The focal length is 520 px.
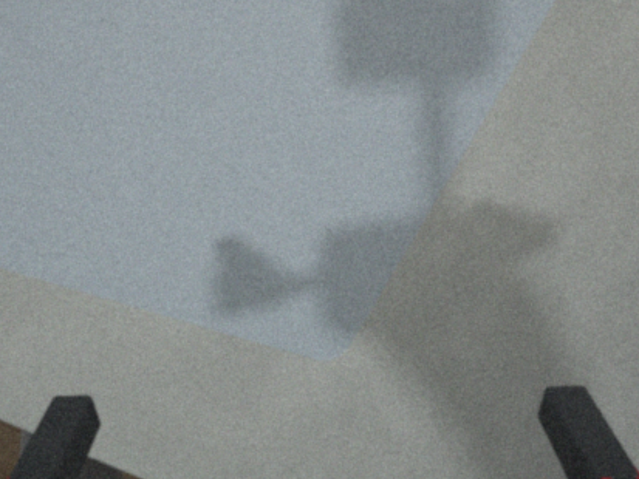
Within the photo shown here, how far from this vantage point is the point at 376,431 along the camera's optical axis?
344mm

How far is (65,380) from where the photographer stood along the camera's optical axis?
23.8 cm

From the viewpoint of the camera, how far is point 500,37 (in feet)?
0.886

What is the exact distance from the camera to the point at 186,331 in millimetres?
255

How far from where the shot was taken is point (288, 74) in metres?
0.230

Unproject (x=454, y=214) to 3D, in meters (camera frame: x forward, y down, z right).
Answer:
(0.301, -0.015, 0.077)

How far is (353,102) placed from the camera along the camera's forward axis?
0.248 meters

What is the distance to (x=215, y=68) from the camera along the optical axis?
216 mm

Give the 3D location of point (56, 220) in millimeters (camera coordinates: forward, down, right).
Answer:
(210, -8, -107)

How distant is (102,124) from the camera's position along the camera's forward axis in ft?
0.672

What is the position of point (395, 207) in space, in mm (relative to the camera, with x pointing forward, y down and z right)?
(282, -17, 40)

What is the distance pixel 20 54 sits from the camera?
0.185 metres

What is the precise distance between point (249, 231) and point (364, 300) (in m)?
0.085
